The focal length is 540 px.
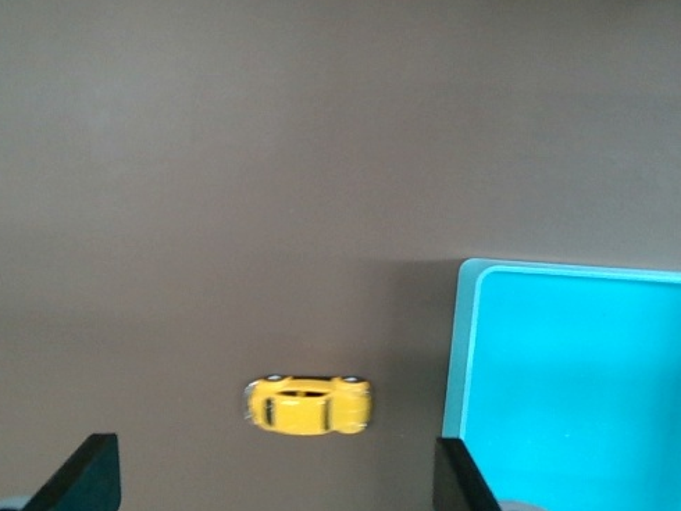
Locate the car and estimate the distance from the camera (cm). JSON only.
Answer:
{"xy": [309, 407], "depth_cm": 46.2}

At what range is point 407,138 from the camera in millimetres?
460

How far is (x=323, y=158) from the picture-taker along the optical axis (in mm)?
462

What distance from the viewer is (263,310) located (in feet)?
1.57

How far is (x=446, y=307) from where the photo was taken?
0.48 metres

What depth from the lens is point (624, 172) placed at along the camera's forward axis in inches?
18.23

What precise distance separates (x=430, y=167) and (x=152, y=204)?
24.4 cm

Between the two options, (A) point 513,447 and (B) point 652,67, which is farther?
(A) point 513,447

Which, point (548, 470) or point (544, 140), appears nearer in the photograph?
point (544, 140)

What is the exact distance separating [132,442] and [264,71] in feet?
1.18

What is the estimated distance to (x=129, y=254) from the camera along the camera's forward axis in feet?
1.55

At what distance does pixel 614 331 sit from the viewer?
481 millimetres

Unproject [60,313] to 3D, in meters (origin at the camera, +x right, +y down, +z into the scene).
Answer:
(-0.257, 0.053, 0.480)

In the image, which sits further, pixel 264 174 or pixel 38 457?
pixel 38 457

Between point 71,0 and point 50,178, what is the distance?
15.3 centimetres

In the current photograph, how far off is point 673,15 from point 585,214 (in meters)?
0.17

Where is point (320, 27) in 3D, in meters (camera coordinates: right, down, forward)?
(-0.017, -0.192, 0.448)

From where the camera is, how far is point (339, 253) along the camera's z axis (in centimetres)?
47.3

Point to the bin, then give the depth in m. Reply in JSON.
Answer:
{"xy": [608, 389], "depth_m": 0.487}
